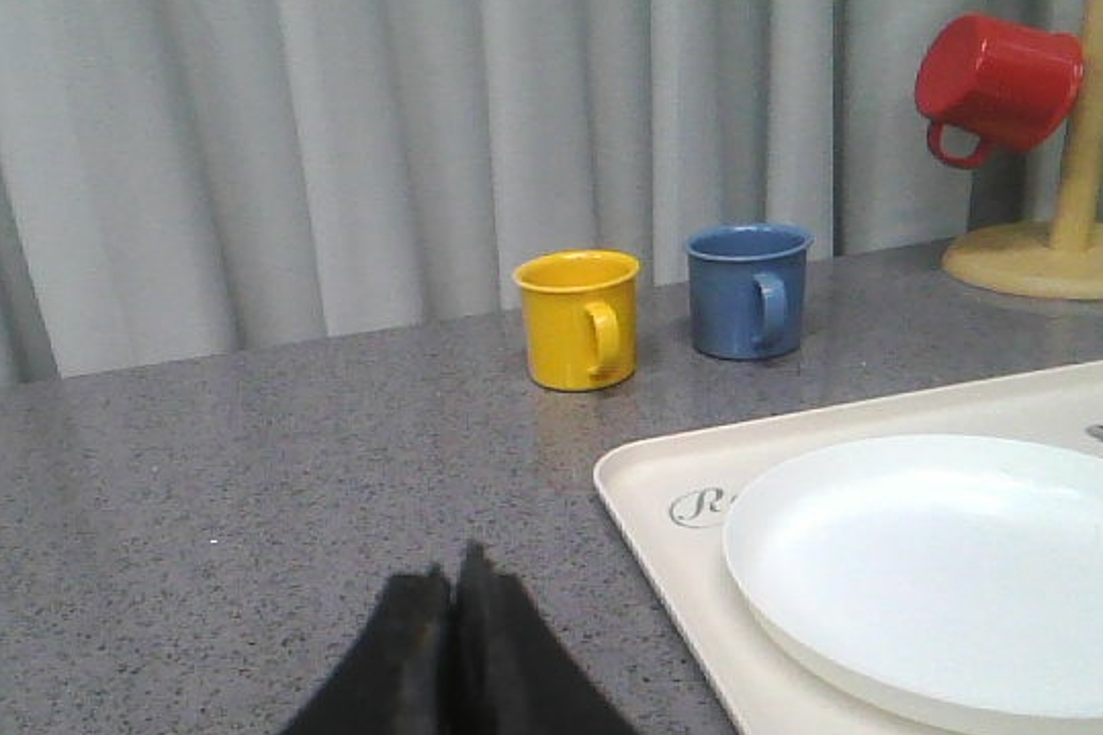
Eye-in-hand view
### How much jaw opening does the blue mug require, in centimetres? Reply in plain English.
Around 6.8 cm, I'd say.

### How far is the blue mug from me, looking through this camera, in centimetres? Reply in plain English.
Roughly 60.7 cm.

